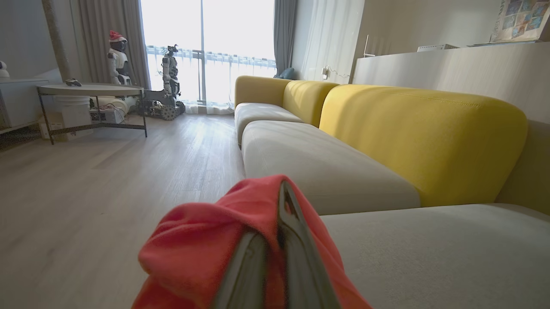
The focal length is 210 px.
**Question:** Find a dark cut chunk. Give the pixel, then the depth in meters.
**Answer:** Not visible

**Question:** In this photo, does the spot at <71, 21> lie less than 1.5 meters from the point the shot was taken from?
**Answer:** No

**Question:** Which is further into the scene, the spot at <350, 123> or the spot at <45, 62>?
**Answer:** The spot at <45, 62>

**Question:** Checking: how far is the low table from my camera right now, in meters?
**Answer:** 1.71 meters

